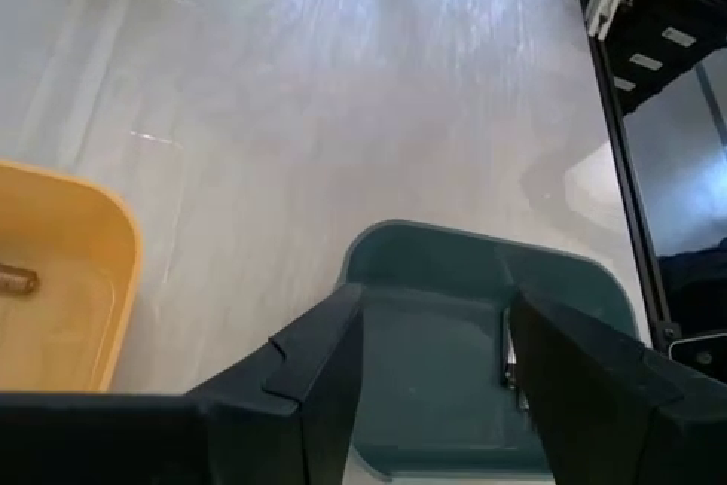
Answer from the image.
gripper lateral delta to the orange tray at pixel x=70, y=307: 141 millimeters left
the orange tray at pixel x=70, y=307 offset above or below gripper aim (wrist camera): 48 millimeters down
